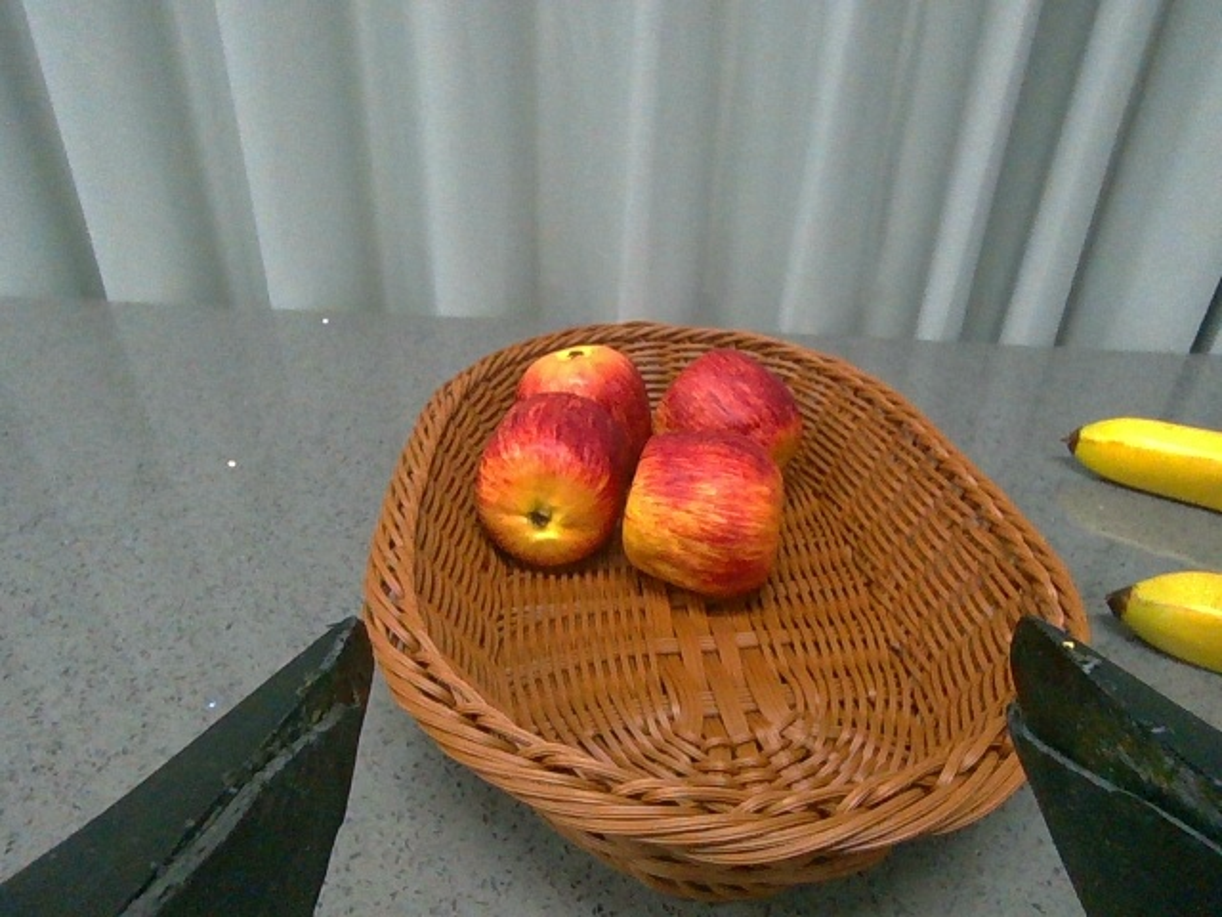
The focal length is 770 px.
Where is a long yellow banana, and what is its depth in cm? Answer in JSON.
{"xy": [1156, 457], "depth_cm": 42.6}
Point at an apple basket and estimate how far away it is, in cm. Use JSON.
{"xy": [749, 746], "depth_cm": 25.6}
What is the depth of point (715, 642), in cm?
30.2
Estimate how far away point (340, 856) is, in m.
0.228
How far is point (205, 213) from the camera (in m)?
0.679
